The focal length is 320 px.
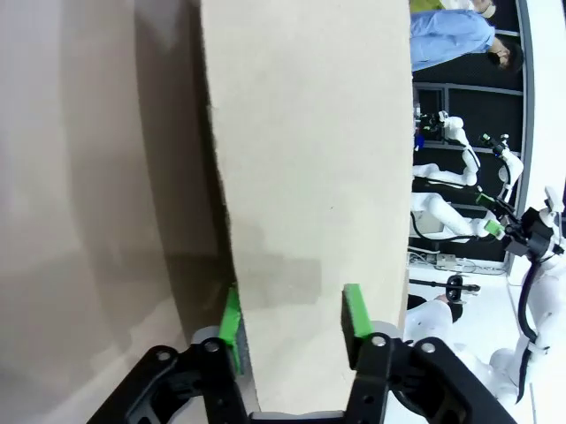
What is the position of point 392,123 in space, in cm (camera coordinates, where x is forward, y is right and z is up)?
(16.0, 5.9, 5.0)

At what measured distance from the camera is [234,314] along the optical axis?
0.125m

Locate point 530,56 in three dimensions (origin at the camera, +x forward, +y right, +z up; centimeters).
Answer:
(295.9, 331.2, 214.2)

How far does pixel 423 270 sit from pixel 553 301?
4.327 m

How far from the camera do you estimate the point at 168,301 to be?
0.510ft

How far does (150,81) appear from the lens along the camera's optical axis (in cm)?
12.9

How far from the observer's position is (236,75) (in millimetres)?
109

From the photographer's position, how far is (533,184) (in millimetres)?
3528

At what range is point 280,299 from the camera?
0.144m

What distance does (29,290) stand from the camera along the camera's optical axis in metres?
0.086

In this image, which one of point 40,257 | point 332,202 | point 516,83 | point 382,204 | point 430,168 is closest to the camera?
point 40,257

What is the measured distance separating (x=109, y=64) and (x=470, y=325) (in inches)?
166.07

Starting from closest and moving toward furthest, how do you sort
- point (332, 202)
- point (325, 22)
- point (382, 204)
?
point (325, 22) < point (332, 202) < point (382, 204)

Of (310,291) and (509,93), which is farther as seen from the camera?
(509,93)

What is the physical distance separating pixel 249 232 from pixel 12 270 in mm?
92

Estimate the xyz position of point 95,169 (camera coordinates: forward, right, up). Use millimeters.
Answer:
(110, -73, 19)

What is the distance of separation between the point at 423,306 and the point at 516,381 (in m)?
0.388

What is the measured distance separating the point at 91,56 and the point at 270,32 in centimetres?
7.1

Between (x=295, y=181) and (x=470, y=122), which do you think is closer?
(x=295, y=181)

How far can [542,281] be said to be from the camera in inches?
19.86

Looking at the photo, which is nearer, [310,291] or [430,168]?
[310,291]

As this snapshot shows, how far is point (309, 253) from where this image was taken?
0.148 metres

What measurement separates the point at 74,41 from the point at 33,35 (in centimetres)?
1.9
